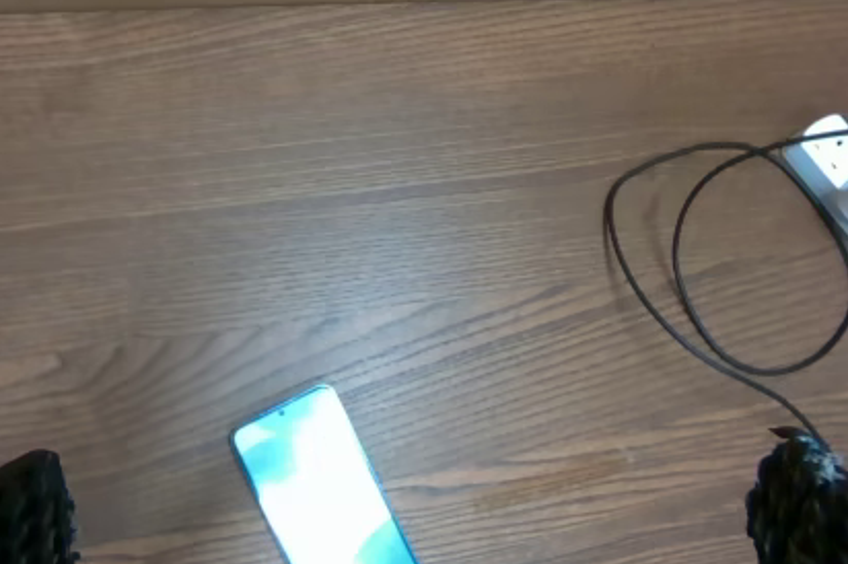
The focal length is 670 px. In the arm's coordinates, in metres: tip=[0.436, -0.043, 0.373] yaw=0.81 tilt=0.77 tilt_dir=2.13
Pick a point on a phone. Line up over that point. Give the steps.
Phone: pixel (305, 466)
Spot straight below the gripper: (255, 451)
Offset right in the picture ≈ 0.034 m
Offset up in the picture ≈ -0.009 m
Picture right, in the arm's axes = (cos(yaw), sin(yaw)) = (cos(0.81), sin(0.81)) = (0.689, 0.724)
Picture up, in the arm's axes = (-sin(yaw), cos(yaw)) = (-0.724, 0.689)
Move = offset right * picture right + offset up * picture up = 0.034 * (0.689, 0.724) + (-0.009) * (-0.724, 0.689) = (0.030, 0.018) m
Target = tip + move = (0.436, -0.043) + (0.030, 0.018) = (0.466, -0.025) m
Length of the move = sqrt(0.030^2 + 0.018^2) = 0.035 m
Lined up before the move (within 0.02 m)? 0.035 >= 0.02, so no
